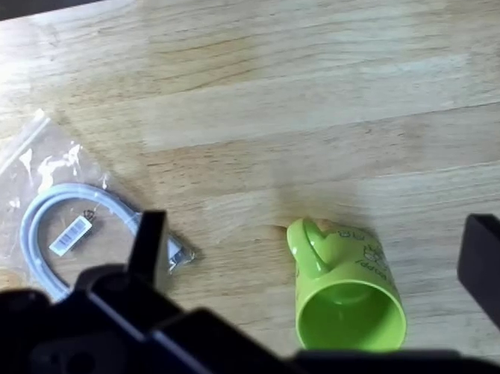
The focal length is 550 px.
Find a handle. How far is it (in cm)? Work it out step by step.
Location: (307, 249)
Edge pixels: (297, 220), (322, 275)
Size in the image = sqrt((322 - 297)**2 + (275 - 220)**2) = 60 px
True size ~ 4.9 cm
Depth = focal length * true size / size in the image = 550 * 4.9 / 60 = 44.9 cm
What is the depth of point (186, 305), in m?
0.56
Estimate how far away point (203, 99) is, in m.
0.48
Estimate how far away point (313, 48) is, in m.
0.45
